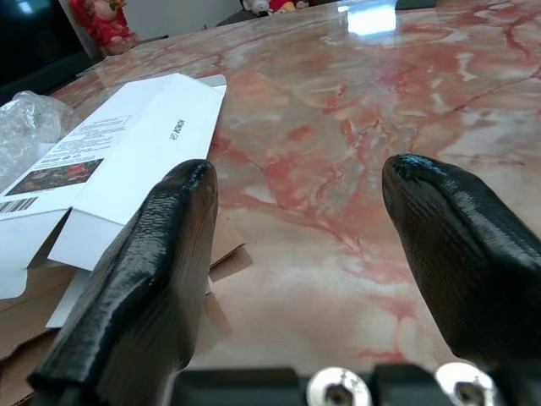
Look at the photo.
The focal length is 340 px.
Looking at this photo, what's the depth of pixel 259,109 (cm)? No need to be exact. 35 centimeters, roughly.
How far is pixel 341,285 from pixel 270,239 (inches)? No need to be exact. I get 2 inches.
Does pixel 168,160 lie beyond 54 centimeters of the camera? nope
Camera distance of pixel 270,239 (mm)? It's roughly 195 millimeters from the lens.
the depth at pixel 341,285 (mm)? 160 millimeters, roughly.
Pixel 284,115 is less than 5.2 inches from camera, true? nope
